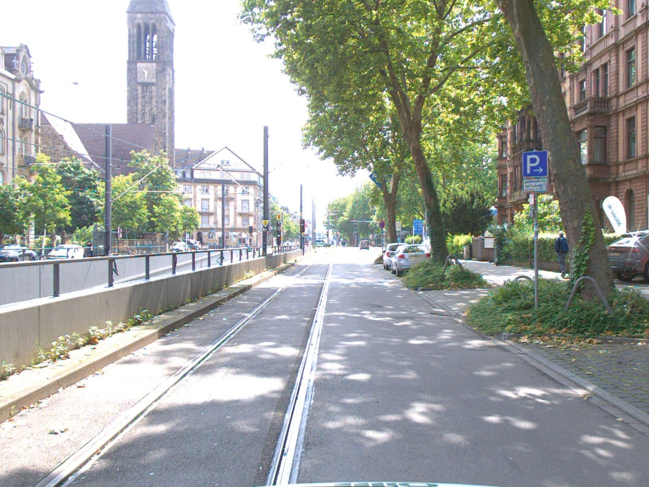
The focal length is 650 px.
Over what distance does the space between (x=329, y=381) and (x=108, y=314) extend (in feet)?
13.2

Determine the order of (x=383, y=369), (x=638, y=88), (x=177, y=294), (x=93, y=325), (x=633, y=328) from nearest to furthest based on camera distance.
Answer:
(x=383, y=369) → (x=93, y=325) → (x=633, y=328) → (x=177, y=294) → (x=638, y=88)

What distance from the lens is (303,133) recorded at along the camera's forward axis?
54109 mm

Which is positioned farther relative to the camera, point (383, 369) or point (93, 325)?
point (93, 325)

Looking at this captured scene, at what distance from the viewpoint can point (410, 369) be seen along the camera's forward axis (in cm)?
804

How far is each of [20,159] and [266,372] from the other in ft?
206

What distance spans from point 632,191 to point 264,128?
20719 mm

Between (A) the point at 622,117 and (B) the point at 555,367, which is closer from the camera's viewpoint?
(B) the point at 555,367

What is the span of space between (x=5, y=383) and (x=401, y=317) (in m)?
8.79

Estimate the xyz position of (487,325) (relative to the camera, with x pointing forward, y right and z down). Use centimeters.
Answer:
(1157, 291, 139)

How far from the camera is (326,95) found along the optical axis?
86.4 feet

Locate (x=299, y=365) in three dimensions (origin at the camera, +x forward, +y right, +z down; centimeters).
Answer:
(825, -32, 146)

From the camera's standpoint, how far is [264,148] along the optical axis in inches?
1314

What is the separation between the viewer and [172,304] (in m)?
13.5

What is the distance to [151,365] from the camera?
8.37 m

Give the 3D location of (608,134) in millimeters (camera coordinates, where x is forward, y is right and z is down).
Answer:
(37823, 16689, -6077)

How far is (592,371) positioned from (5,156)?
63.5 metres

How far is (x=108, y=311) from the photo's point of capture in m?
9.81

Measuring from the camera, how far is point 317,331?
11417 mm

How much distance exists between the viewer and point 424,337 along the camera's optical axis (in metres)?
10.8

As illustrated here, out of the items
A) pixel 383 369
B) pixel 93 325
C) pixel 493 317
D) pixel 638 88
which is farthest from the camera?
pixel 638 88

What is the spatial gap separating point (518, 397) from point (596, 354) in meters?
2.72

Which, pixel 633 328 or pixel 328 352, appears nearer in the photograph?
pixel 328 352
